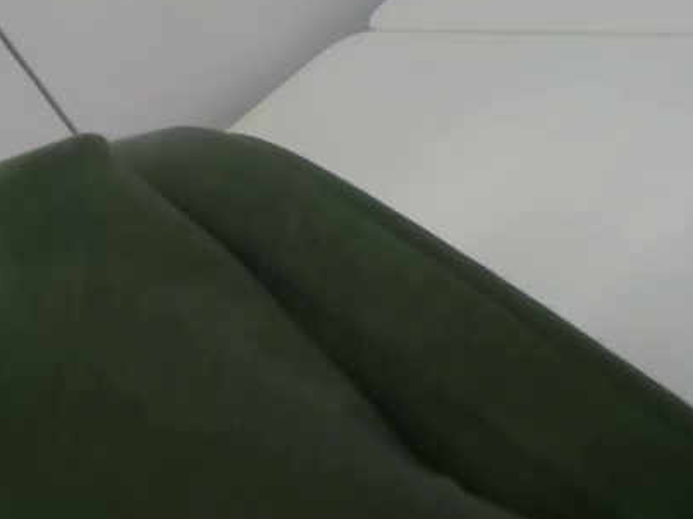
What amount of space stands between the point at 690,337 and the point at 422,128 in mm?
256

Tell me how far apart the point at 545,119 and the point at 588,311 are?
0.504ft

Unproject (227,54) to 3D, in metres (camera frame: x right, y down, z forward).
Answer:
(-0.084, -0.146, 0.743)

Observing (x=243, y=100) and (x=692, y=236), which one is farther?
(x=243, y=100)

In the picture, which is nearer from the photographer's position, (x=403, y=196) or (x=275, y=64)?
(x=403, y=196)

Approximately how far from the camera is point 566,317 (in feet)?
1.237

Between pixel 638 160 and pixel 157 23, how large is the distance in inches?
15.40

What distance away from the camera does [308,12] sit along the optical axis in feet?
2.525

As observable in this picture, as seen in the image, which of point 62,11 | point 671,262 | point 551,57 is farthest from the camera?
point 62,11

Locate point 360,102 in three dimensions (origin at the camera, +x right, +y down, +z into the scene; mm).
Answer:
(8, -96, 639)

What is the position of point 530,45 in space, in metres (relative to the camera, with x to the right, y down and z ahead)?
(0.100, -0.117, 0.574)

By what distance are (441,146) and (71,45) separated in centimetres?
28.4

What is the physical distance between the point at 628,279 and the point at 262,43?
1.453 ft

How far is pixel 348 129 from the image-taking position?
615 millimetres

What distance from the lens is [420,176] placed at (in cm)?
52.2

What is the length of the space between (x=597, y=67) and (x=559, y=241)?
137mm

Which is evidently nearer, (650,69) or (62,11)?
(650,69)

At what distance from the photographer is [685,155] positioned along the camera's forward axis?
41.9cm

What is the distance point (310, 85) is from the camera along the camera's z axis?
0.708 m

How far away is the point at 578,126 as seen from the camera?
1.577ft

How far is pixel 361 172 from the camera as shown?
56.1 cm

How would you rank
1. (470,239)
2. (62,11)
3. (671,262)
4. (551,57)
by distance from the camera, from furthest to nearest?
1. (62,11)
2. (551,57)
3. (470,239)
4. (671,262)

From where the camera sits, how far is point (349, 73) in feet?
2.254
